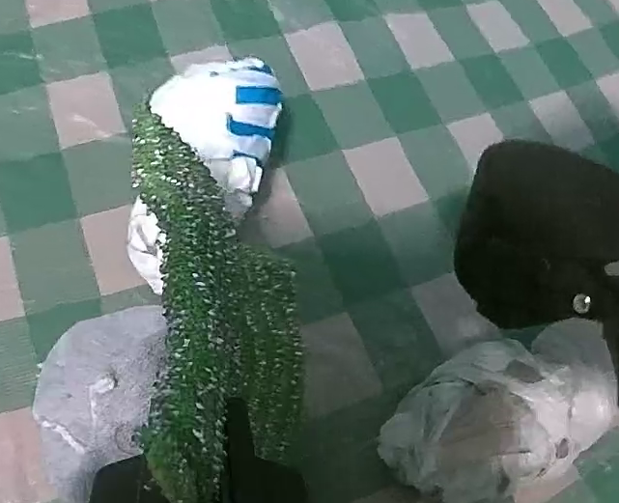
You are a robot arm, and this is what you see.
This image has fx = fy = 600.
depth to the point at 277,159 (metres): 0.26
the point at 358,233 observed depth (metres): 0.25
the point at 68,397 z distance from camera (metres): 0.11
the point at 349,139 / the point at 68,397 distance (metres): 0.19
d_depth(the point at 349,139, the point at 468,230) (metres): 0.10
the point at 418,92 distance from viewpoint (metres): 0.29
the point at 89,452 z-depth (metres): 0.11
